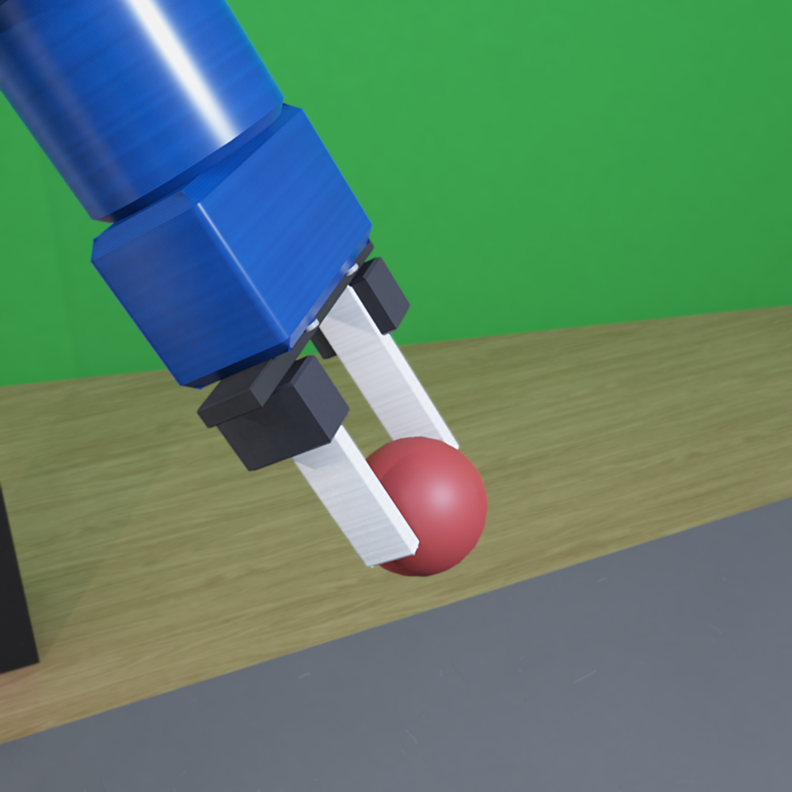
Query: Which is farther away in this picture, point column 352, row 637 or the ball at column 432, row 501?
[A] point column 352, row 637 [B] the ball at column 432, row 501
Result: [A]
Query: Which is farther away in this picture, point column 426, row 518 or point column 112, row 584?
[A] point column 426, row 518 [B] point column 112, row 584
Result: [B]
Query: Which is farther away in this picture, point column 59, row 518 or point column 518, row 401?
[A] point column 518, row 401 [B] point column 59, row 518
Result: [A]
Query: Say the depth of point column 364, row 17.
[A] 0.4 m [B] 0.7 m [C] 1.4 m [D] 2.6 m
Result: [D]
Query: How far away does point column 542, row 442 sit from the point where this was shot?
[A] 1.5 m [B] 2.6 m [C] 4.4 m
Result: [B]
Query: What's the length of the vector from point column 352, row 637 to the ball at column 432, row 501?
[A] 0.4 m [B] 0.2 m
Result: [A]
